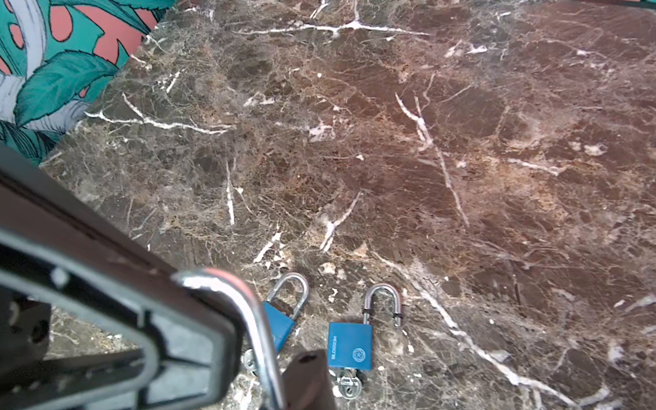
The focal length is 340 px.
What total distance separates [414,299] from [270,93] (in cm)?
30.7

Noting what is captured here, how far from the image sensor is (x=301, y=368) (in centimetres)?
8.3

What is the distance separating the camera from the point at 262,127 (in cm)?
42.9

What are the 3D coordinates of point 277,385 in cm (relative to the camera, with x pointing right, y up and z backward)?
(-1.1, -3.5, -6.5)

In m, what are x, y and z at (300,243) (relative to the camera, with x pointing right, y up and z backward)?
(-0.030, -0.039, -0.342)

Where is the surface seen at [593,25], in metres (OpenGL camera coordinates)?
(0.271, 0.170, -0.385)

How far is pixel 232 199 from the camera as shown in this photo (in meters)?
0.39

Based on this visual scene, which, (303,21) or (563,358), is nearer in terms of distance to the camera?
(563,358)

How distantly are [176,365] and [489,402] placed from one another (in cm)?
26.2

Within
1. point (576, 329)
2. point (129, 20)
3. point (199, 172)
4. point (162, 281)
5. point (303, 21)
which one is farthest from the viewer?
point (129, 20)

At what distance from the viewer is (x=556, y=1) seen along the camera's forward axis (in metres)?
0.41

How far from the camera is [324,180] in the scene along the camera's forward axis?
1.215 feet

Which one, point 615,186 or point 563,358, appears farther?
point 615,186

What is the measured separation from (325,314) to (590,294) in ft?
0.69

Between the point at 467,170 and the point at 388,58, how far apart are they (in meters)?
0.17

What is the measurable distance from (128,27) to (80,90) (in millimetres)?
136

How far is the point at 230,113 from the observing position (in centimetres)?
45.6

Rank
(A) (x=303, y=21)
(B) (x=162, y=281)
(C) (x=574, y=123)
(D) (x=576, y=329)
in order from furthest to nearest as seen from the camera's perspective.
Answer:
(A) (x=303, y=21) → (C) (x=574, y=123) → (D) (x=576, y=329) → (B) (x=162, y=281)

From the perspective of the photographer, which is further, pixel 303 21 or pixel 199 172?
pixel 303 21

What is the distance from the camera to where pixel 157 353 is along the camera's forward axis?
0.06 m

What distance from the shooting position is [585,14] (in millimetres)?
393

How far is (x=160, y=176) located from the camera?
433 millimetres

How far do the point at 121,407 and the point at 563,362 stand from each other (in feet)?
0.96
